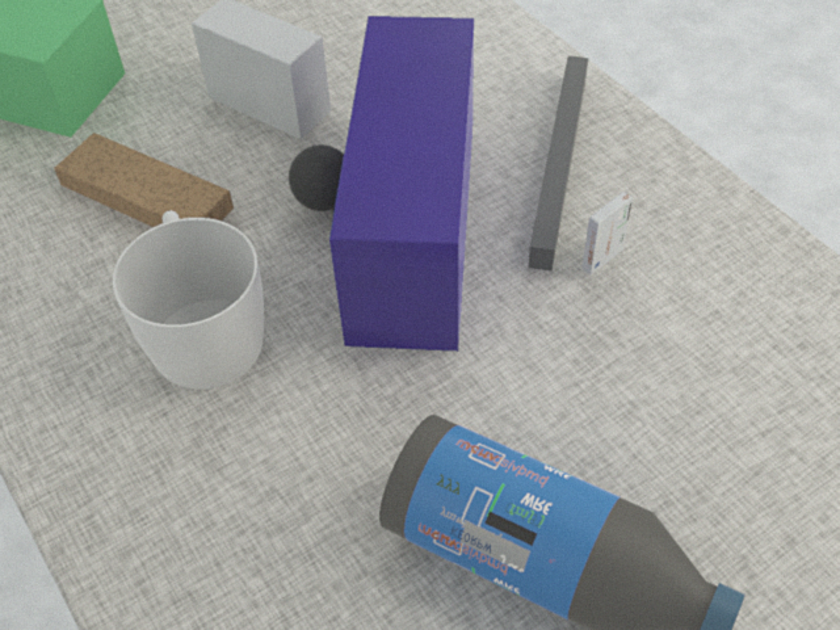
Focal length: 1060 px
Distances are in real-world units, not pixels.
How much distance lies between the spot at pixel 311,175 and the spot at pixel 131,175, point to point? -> 133 millimeters
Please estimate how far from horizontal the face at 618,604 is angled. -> 59°
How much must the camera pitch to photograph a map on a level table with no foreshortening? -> 38°
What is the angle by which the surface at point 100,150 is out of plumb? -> 90°
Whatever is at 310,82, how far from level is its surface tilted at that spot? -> 90°
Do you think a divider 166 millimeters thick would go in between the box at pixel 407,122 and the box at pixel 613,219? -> no
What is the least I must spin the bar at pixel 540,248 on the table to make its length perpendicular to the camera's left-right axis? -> 14°
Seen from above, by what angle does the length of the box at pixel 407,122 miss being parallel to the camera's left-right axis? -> 86°
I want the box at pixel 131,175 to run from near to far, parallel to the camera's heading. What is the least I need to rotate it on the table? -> 57°
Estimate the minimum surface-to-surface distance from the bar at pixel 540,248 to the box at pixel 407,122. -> 42 millimeters
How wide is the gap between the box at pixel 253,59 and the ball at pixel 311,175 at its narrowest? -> 44 millimeters
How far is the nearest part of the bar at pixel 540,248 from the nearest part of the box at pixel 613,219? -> 19 millimeters
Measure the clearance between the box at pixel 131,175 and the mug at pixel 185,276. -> 20 millimeters
